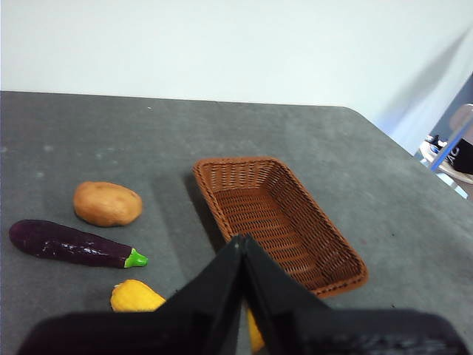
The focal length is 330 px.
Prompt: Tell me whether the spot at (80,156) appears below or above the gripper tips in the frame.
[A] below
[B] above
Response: B

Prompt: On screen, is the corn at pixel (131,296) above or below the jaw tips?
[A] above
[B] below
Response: B

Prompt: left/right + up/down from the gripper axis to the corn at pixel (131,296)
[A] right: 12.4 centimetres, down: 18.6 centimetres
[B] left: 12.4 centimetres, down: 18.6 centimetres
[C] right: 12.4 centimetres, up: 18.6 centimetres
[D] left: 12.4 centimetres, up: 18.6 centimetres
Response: B

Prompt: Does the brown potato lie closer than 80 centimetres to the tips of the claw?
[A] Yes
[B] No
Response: A

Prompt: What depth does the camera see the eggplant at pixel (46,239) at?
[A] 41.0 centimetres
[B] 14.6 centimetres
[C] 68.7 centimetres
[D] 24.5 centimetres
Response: A

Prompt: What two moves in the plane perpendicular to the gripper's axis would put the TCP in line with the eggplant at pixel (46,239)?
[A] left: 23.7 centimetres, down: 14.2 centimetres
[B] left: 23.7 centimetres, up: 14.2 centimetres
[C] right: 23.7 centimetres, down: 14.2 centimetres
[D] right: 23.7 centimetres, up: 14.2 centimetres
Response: A

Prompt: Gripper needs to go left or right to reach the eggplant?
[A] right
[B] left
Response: B

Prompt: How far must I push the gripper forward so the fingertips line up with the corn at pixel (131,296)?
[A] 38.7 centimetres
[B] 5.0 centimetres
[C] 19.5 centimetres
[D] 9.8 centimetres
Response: C

